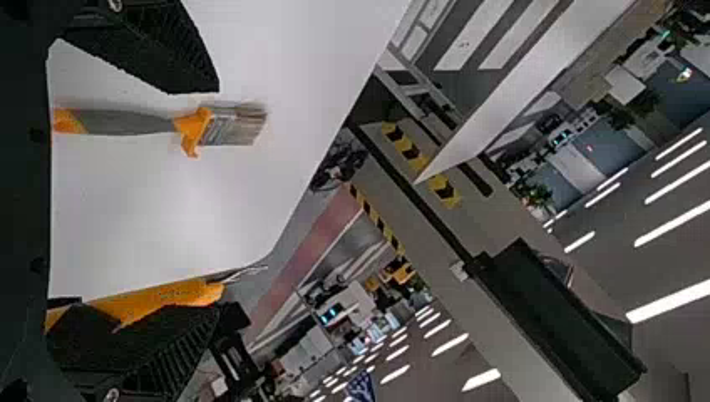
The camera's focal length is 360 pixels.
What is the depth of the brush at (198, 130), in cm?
37.9
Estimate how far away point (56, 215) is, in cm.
36.8
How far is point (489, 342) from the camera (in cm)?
259.8
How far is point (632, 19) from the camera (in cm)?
530.5
